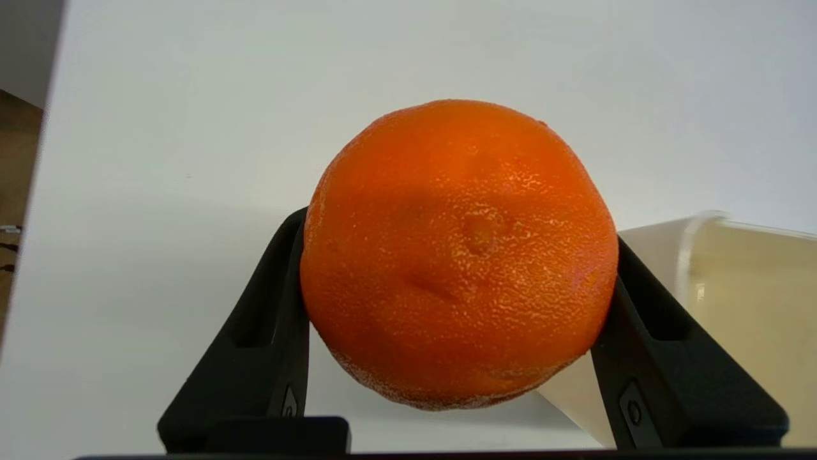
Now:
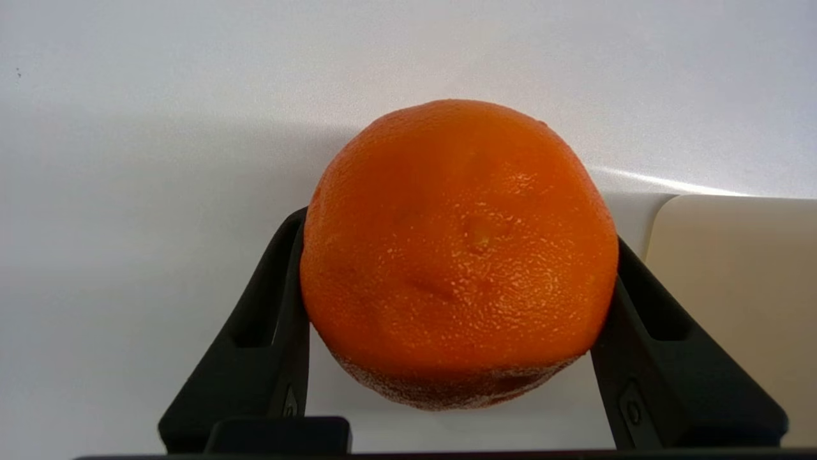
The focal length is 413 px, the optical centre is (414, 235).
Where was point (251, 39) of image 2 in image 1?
[313, 162]
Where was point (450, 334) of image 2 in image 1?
moved
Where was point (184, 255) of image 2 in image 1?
hidden
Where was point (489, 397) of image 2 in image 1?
on the gripper
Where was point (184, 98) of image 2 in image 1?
[274, 192]
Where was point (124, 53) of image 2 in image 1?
[246, 169]
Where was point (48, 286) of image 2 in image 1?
[185, 297]
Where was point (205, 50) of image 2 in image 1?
[288, 168]
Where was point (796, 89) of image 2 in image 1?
[622, 187]
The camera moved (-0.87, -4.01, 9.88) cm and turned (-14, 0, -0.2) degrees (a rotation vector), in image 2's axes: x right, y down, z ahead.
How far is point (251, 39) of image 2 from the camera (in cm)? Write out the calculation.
In image 1: (313, 162)
Lens distortion: small
Corrected for the turn = (313, 162) rotated by (14, 0, 0.2) degrees = (306, 51)
Shift in x = 306 − 251 = 55 px
Pixels from centre = 306 − 414 = -108 px
Depth = (focal length × move right − pixels from centre × move ahead) ÷ shift = (413 × (-0.87) − (-108) × 9.88) ÷ 55 = (-359.31 − (-1067.04)) ÷ 55 = 707.73 ÷ 55 = 12.9 cm
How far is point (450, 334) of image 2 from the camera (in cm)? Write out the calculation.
In image 1: it moved, so can't triangulate
Depth by eye ≈ 6.9 cm
